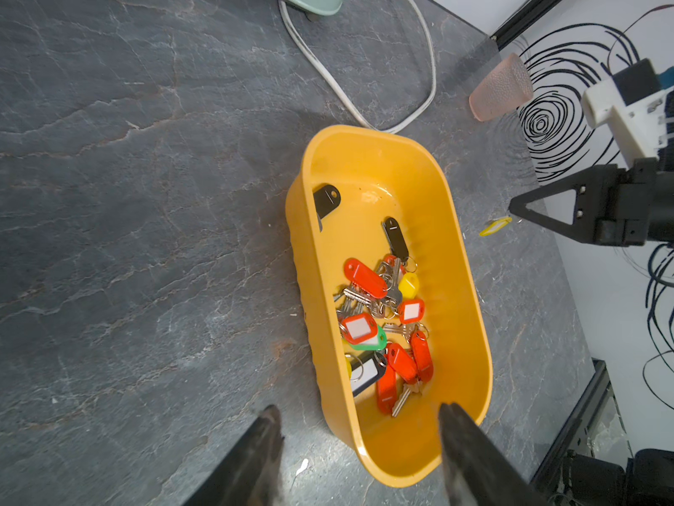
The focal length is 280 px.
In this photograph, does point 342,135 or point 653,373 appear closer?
point 342,135

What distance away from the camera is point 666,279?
0.472m

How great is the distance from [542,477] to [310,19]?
2.024 ft

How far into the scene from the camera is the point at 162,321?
18.9cm

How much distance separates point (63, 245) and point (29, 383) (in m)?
0.068

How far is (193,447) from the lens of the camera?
18.3 centimetres

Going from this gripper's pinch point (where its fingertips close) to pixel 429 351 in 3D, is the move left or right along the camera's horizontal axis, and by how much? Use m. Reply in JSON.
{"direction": "right", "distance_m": 0.090}

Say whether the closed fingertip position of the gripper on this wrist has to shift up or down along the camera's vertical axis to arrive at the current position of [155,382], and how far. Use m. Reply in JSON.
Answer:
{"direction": "down", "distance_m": 0.022}

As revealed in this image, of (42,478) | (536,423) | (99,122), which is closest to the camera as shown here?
(42,478)

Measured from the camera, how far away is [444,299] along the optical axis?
28.6 cm

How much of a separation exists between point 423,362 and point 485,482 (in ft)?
0.785

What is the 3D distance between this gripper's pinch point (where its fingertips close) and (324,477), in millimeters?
168

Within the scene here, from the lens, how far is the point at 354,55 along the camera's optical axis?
338 mm

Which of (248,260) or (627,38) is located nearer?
(248,260)

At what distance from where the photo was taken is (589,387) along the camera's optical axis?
519mm

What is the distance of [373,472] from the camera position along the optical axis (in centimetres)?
17.1

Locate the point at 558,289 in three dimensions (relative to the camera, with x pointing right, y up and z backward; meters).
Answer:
(0.449, -0.069, -0.532)

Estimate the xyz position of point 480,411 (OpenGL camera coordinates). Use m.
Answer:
(0.125, -0.128, -0.233)

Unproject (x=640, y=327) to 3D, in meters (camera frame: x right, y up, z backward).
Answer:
(0.611, -0.139, -0.514)

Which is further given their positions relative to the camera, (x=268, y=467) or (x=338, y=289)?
(x=338, y=289)

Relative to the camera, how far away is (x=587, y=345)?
558 mm

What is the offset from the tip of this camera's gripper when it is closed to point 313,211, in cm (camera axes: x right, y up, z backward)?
(-2.3, 7.7, -9.2)

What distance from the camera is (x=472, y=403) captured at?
243 mm

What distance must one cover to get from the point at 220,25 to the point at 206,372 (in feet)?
0.865

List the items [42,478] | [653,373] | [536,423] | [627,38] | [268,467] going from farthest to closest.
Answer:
[653,373], [627,38], [536,423], [42,478], [268,467]

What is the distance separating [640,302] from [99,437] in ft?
2.651

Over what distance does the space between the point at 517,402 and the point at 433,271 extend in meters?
0.248
